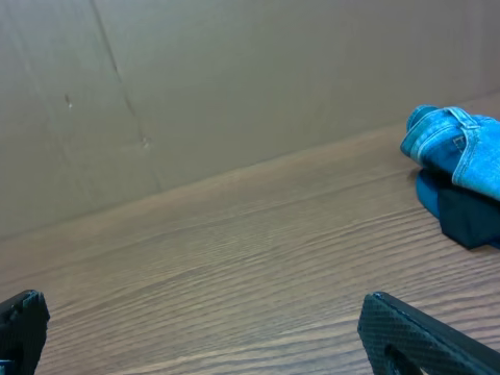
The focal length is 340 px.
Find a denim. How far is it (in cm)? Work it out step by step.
Pixel: (464, 145)
Edge pixels: (467, 188), (490, 117)
Apparent size = sqrt((490 - 467)**2 + (188 - 117)**2) = 75 px
Physical size ~ 6.9 cm
Depth = focal length * physical size / apparent size = 340 * 6.9 / 75 = 31.3 cm
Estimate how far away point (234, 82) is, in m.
0.577
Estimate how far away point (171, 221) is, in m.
0.534
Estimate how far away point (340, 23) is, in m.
0.543
